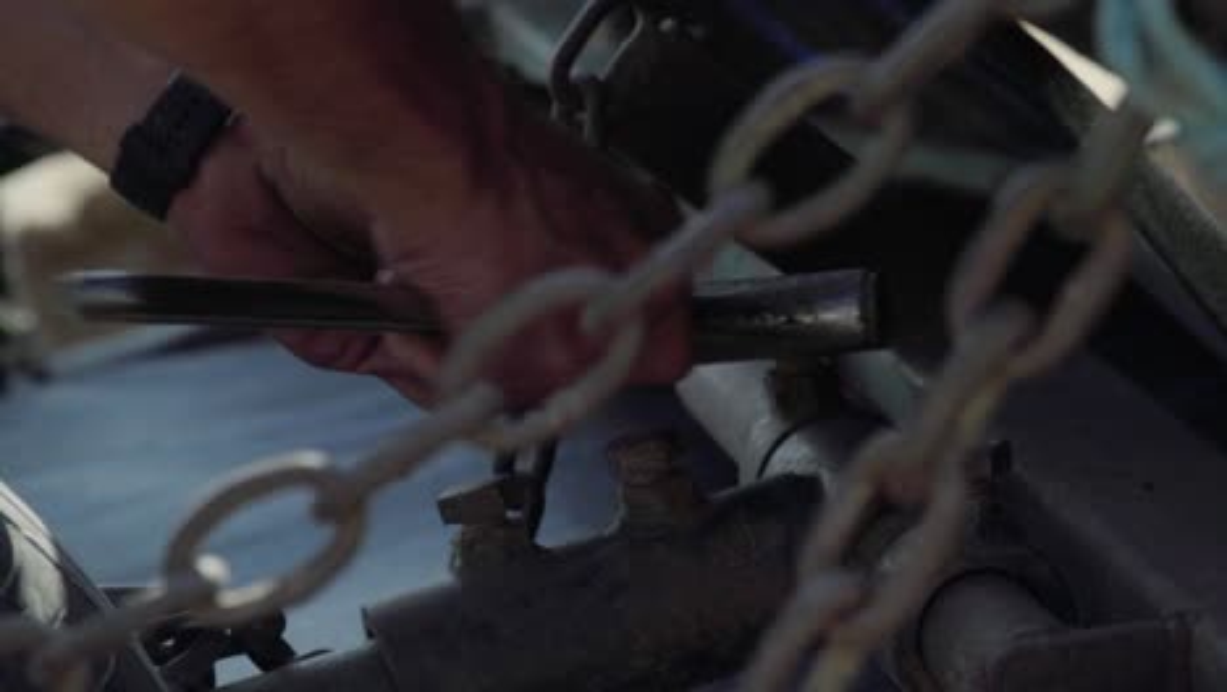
Input: How much distance separates the camera from the wristwatch? A rough figure will do.
Output: roughly 104 cm
Input: depth of the spot at (1183, 82)
A rough figure will do.
Output: roughly 64 cm
Input: How much more depth does the spot at (622, 121) have than the spot at (738, 564)? A rough figure will do.
Output: roughly 16 cm
Input: How far away from the viewer does the spot at (1175, 462) sit? A rough figure will do.
Output: roughly 101 cm
Input: What is the direct line distance between the wristwatch at (169, 145) and the spot at (1175, 462)? A rough figure will do.
Output: roughly 29 cm
